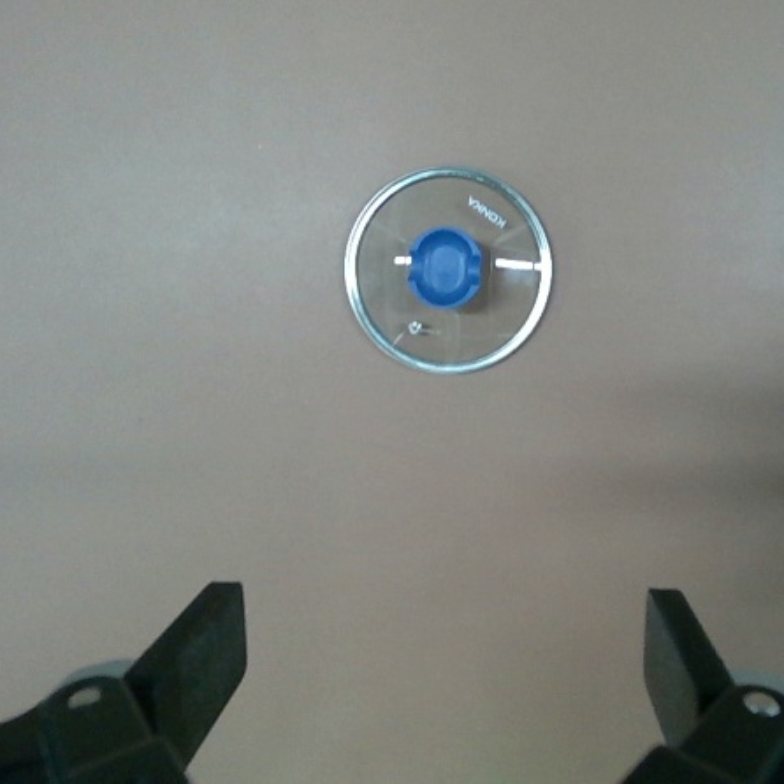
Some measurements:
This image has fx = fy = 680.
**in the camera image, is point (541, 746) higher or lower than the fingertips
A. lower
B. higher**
A

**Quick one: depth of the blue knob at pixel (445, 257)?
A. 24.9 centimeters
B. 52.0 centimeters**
B

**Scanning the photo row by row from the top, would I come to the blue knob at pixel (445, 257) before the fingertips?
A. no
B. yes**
B

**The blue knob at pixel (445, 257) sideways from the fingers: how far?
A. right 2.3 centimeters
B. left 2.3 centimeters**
B

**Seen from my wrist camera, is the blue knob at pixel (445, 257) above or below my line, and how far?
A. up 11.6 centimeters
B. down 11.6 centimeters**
A

